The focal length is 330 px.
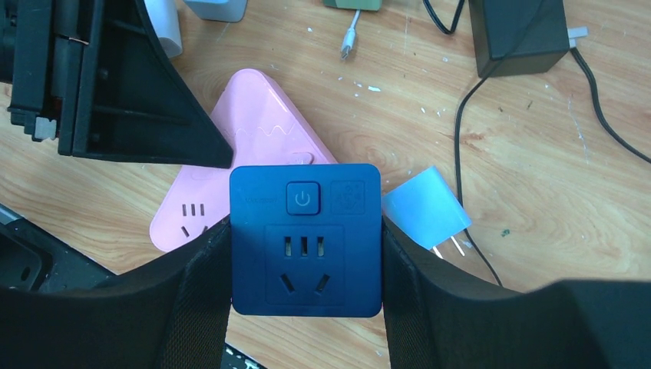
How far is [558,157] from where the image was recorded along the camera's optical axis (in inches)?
8.46

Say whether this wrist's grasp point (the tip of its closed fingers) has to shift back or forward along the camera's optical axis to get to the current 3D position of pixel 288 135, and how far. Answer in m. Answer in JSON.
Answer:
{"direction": "forward", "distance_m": 0.052}

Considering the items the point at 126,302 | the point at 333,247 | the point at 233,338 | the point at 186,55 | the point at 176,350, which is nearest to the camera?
the point at 126,302

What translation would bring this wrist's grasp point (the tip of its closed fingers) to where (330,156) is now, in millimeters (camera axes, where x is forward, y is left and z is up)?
(54, -11, 35)

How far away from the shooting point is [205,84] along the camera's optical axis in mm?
263

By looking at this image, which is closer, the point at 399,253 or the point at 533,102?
the point at 399,253

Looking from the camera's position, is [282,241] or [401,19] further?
[401,19]

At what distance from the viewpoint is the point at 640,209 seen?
0.669ft

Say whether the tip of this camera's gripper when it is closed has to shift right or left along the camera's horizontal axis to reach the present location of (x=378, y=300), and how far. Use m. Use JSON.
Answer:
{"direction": "right", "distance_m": 0.027}

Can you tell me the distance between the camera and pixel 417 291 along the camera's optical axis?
0.084m

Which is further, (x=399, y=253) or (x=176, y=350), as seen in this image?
(x=399, y=253)

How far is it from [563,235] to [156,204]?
0.289 m

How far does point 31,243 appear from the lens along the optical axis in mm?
269

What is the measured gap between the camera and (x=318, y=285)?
12.3 centimetres

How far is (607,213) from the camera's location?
206 millimetres

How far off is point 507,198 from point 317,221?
155 millimetres

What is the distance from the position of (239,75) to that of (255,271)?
135 mm

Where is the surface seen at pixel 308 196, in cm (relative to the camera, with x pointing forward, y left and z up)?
(12.4, 0.5, -0.5)

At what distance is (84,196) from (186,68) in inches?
5.28

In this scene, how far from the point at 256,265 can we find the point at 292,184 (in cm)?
3.4

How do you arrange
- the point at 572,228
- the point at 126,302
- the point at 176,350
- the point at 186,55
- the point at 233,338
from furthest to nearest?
the point at 186,55 → the point at 233,338 → the point at 572,228 → the point at 176,350 → the point at 126,302

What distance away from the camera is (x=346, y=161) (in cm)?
23.7

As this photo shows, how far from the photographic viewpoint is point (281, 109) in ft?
0.658

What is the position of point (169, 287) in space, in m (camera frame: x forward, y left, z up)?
(0.079, 0.037, -0.025)

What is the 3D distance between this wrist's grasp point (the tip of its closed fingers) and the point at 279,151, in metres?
0.069

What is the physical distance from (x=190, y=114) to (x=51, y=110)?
0.061 metres

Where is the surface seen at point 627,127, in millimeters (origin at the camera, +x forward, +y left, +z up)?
(211, -196, 36)
